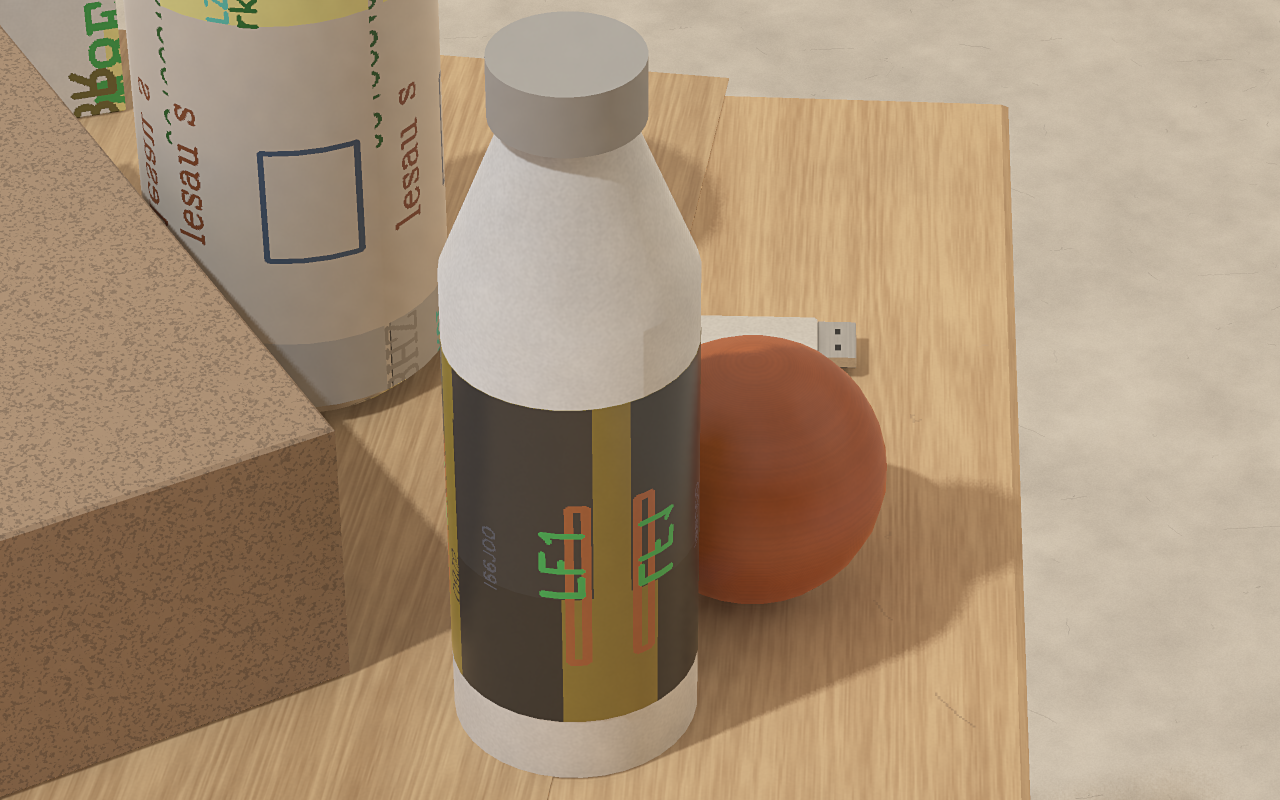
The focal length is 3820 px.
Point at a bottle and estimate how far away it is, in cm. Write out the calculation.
Position in the image: (571, 414)
Edges: (442, 394), (700, 394)
Size in pixels = 700 - 442 = 258 px
Physical size ~ 4.9 cm
Depth = focal length * physical size / size in pixels = 3820 * 4.9 / 258 = 72.6 cm
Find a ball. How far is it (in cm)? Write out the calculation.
Position in the image: (782, 469)
Edges: (791, 597), (794, 341)
Size in pixels = sqrt((794 - 791)**2 + (597 - 341)**2) = 256 px
Physical size ~ 5.3 cm
Depth = focal length * physical size / size in pixels = 3820 * 5.3 / 256 = 79.1 cm
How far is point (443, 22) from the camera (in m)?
2.346
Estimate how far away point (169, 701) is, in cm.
77.3
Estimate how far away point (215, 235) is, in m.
0.835
